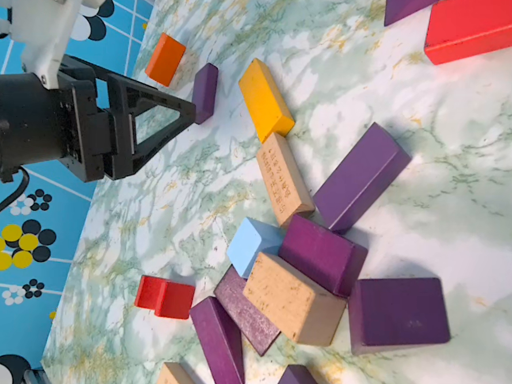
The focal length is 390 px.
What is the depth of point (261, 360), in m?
0.259
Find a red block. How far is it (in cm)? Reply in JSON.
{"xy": [504, 14], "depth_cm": 18.7}
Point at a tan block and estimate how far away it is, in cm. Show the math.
Position in the image: (285, 295)
Edge pixels: (249, 275), (335, 331)
Apparent size = √((335 − 249)² + (331 − 275)²) = 103 px
True size ≈ 6.1 cm
Distance from the camera = focal length × true size ÷ apparent size = 390 × 6.1 ÷ 103 = 23.1 cm
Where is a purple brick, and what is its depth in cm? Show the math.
Position in the image: (377, 160)
Edge pixels: (324, 219), (393, 139)
Apparent size = √((393 − 324)² + (219 − 139)²) = 106 px
True size ≈ 5.9 cm
Distance from the camera = focal length × true size ÷ apparent size = 390 × 5.9 ÷ 106 = 21.7 cm
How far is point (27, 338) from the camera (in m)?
0.646
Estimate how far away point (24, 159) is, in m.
0.261
